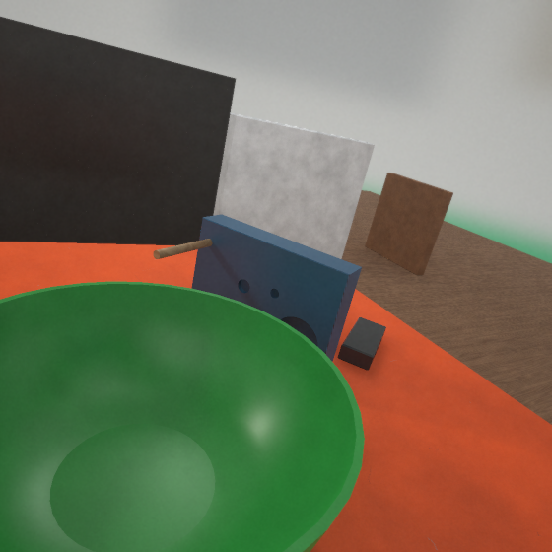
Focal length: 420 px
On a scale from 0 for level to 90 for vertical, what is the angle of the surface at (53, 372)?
48°.
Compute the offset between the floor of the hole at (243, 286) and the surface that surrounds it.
4 mm.
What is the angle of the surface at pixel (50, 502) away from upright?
85°.
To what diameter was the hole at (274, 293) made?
6 mm.
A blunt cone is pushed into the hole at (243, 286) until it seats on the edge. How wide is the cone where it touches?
9 mm.
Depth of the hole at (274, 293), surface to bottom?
3 mm.
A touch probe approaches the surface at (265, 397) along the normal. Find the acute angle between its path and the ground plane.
36°.
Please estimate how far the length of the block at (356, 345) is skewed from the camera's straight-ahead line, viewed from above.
19°.
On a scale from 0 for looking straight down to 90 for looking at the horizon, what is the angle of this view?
69°.
